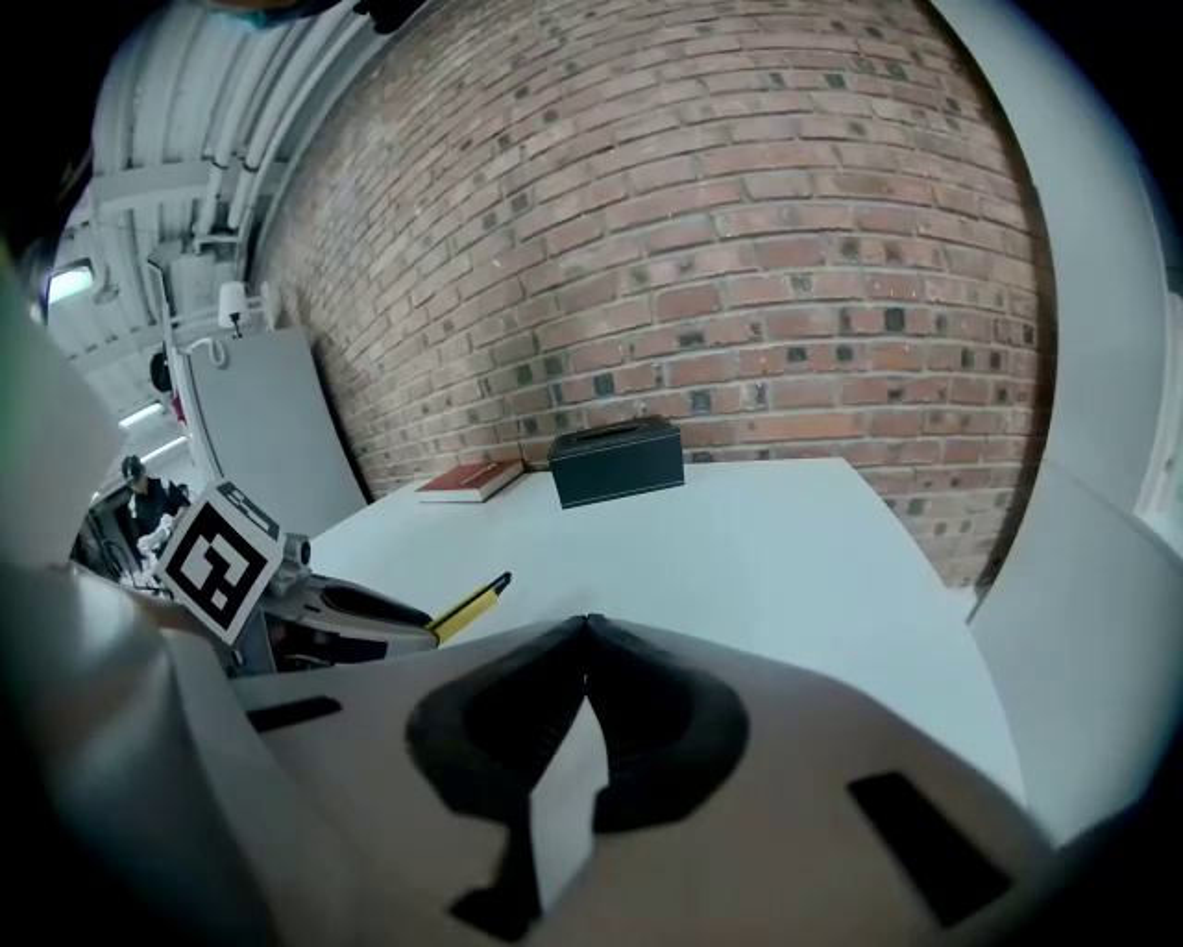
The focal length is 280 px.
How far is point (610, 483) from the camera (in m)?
0.42
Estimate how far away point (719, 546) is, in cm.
28.2
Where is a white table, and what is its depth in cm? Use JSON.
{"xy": [795, 537], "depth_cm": 25.7}
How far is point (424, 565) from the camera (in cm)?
38.1
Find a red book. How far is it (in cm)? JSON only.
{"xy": [470, 479], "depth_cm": 60.5}
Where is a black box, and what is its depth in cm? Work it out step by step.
Pixel: (618, 457)
Edge pixels: (554, 473), (680, 446)
Span in pixels = sqrt((680 - 554)^2 + (473 - 446)^2) = 129 px
Physical span: about 19.3 cm
Depth = focal length * physical span / span in pixels = 280 * 19.3 / 129 = 41.9 cm
